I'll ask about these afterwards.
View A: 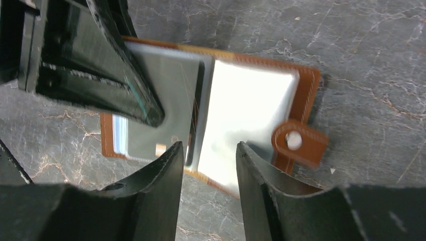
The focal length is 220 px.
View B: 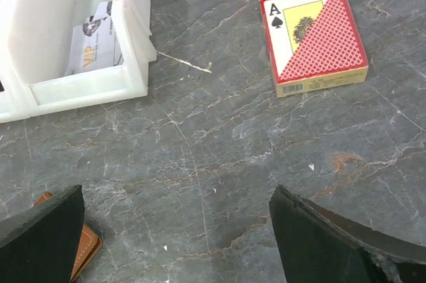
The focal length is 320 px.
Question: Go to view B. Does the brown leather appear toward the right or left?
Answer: left

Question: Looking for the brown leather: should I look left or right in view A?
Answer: right

